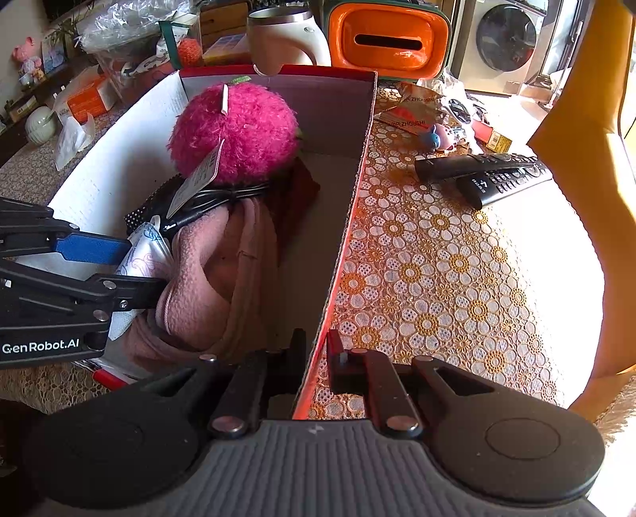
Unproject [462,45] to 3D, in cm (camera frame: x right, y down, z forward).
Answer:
(79.9, -119.4, 113.0)

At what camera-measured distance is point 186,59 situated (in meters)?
0.40

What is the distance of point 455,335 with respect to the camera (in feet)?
0.69

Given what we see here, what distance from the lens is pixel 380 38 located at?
0.33 m

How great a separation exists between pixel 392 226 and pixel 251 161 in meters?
0.14

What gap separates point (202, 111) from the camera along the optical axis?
164mm

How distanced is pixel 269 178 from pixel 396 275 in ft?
0.41

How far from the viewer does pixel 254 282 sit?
16.3 cm

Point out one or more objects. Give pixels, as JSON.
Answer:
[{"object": "flowered lace tablecloth", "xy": [437, 278]}]

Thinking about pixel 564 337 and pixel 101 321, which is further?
pixel 564 337

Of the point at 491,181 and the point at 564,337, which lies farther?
the point at 491,181

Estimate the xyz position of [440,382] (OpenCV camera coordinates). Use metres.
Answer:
(0.034, 0.032, 0.071)

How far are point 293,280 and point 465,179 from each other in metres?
0.20

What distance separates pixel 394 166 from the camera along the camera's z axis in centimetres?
30.0

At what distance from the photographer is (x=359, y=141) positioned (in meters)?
0.28

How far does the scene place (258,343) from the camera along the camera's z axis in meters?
0.17

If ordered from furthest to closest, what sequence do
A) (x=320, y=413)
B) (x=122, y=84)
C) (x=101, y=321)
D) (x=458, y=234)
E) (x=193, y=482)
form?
(x=122, y=84) → (x=458, y=234) → (x=320, y=413) → (x=101, y=321) → (x=193, y=482)

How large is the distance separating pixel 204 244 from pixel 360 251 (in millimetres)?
135
